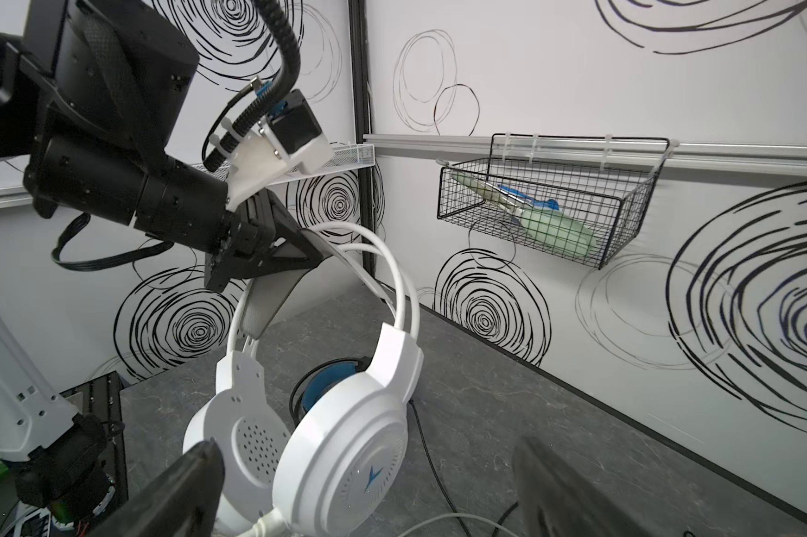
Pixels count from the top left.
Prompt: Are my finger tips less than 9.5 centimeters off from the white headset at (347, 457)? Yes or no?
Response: yes

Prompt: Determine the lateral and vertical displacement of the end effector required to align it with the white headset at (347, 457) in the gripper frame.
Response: 0.8 centimeters left and 6.2 centimeters down

